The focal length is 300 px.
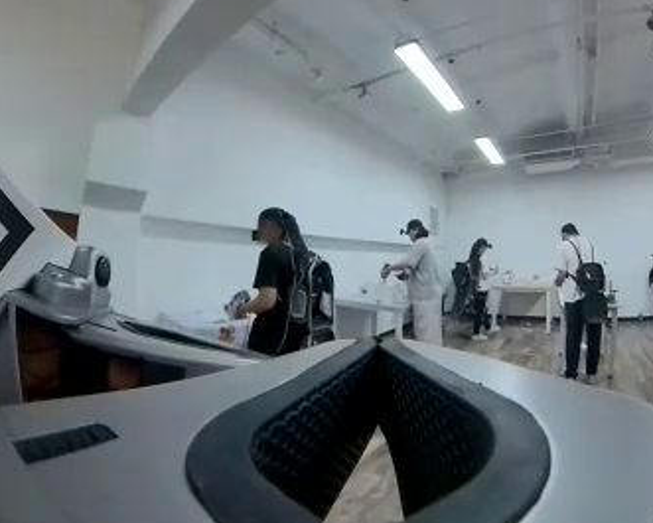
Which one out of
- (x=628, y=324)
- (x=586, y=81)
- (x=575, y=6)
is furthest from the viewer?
(x=628, y=324)

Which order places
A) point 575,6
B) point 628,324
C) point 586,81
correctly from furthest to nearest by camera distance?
point 628,324
point 586,81
point 575,6

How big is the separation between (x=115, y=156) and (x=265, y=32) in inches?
61.32

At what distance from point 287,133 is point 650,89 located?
487.8 centimetres

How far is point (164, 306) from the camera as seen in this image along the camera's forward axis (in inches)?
88.18

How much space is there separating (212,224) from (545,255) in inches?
196.05

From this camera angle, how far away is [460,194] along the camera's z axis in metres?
5.189

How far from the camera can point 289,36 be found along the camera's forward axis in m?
2.225

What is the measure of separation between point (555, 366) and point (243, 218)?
3536mm

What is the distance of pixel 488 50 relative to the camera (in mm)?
2250

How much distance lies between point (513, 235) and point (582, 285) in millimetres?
2887

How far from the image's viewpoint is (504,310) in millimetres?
4972

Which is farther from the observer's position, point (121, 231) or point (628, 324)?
point (628, 324)

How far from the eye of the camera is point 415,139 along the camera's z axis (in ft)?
13.515

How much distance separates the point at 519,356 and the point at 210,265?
3515 mm

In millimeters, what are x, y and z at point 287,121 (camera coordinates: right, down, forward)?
(-427, -1360, 2746)

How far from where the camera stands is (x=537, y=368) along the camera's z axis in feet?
9.015

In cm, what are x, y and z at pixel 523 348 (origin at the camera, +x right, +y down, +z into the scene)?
(248.2, 124.3, 339.0)

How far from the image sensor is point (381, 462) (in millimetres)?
1710

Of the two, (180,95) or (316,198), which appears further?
(316,198)

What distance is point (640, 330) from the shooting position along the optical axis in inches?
120.28

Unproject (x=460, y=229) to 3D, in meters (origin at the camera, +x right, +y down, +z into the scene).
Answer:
(2.520, -0.533, 5.243)

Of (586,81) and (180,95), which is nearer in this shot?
(180,95)
